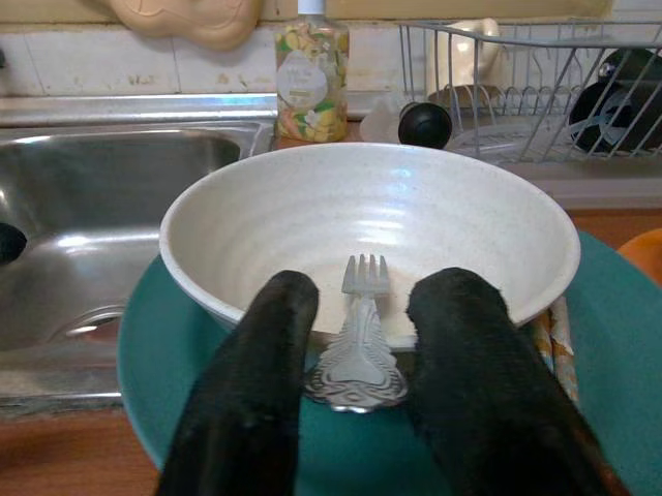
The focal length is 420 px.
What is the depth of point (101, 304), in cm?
47.5
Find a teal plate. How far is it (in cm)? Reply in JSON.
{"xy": [353, 454], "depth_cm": 13.9}
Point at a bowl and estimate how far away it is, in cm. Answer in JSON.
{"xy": [302, 209], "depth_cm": 23.1}
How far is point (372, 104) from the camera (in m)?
0.549
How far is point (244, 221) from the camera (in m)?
0.212
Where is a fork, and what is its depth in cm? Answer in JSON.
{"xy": [357, 377], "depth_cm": 10.9}
